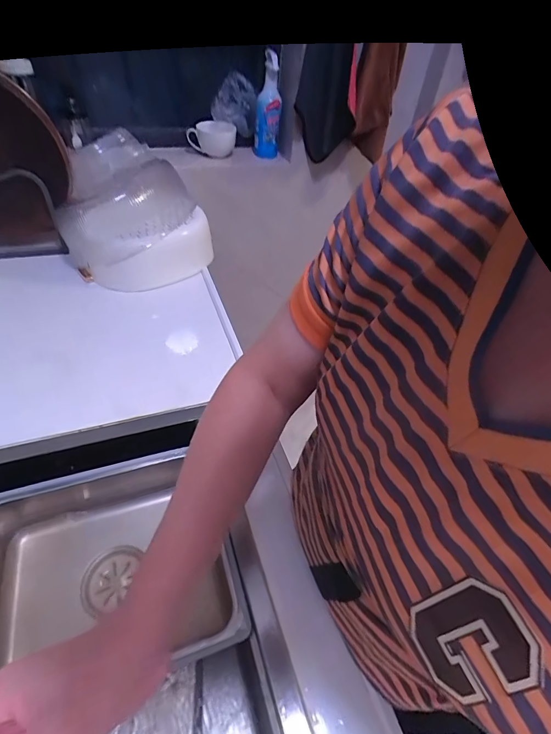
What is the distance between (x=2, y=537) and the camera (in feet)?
1.634

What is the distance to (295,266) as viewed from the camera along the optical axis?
1.220 meters

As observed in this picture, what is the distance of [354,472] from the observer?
253 mm

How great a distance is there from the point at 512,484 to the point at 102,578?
0.531 metres

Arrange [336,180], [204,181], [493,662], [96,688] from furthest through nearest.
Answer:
[336,180] → [204,181] → [96,688] → [493,662]

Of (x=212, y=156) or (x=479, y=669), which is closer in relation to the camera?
(x=479, y=669)

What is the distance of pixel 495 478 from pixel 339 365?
0.402 ft

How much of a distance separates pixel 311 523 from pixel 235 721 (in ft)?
1.059

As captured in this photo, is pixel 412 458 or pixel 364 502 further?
pixel 364 502

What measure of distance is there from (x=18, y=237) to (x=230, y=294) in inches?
21.02

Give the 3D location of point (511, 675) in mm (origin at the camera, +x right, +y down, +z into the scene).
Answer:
(107, 140, 167)

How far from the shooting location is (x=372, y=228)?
0.236 metres

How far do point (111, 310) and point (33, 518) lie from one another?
452 mm

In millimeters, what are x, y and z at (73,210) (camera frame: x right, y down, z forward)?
(-410, -318, 753)

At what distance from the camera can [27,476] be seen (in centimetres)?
52.0

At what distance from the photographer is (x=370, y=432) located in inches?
9.32

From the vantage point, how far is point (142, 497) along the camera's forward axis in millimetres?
572

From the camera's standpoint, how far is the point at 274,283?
1.202m

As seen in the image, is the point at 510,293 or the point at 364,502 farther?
the point at 364,502

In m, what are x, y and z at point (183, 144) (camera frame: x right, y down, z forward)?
(-0.256, -0.621, 1.033)

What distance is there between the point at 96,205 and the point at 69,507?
60.2 centimetres

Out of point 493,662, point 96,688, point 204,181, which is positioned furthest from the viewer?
point 204,181

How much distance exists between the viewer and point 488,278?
0.184 metres
